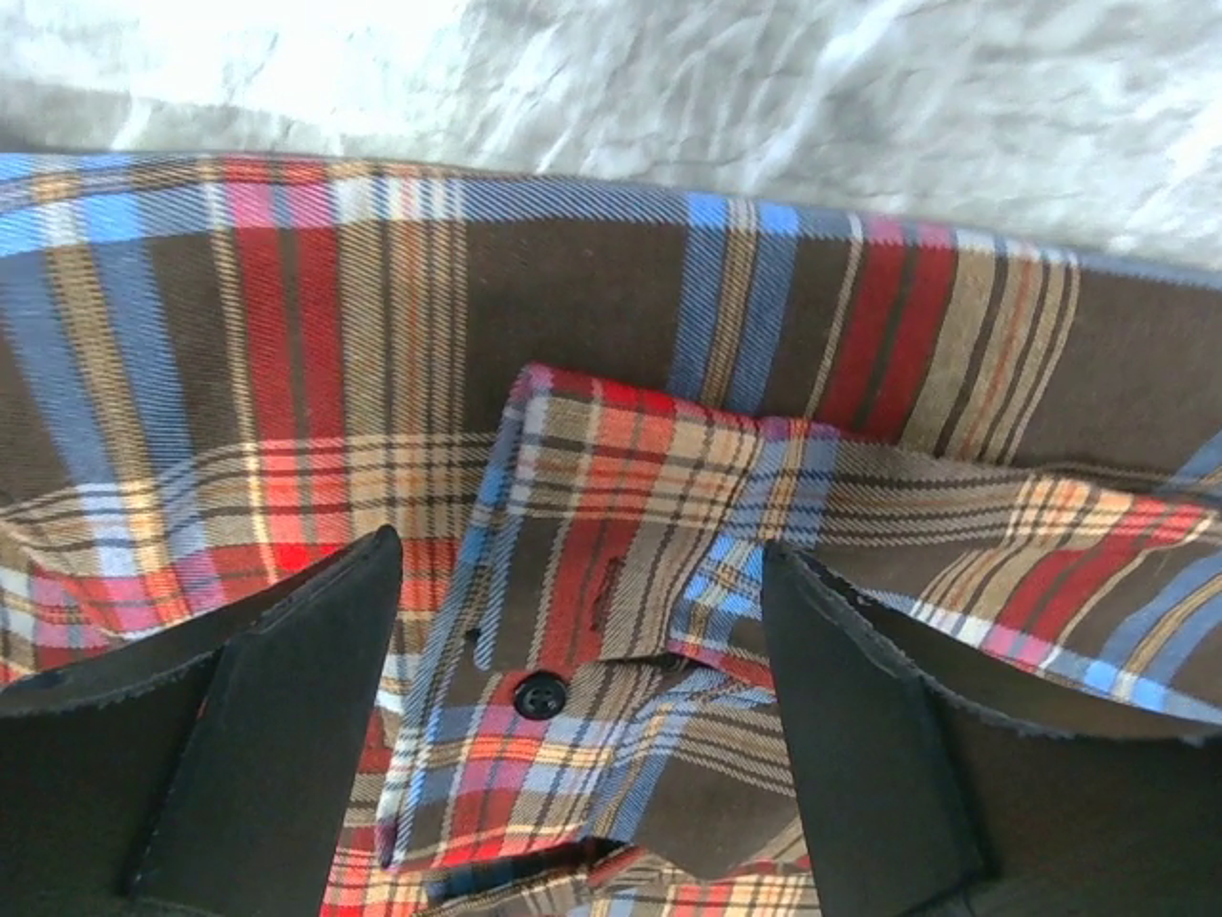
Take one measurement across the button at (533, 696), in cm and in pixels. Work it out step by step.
True span ≈ 1.2 cm
Edges: (514, 696), (566, 696)
Apparent span = 566 - 514 = 52 px
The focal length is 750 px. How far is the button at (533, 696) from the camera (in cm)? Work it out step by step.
Depth = focal length · true span / apparent span = 750 · 1.2 / 52 = 17.3 cm
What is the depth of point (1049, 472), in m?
0.168
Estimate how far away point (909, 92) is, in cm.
14.1
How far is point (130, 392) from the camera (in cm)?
13.7
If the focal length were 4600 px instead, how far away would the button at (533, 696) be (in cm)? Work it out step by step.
Depth = focal length · true span / apparent span = 4600 · 1.2 / 52 = 106.2 cm
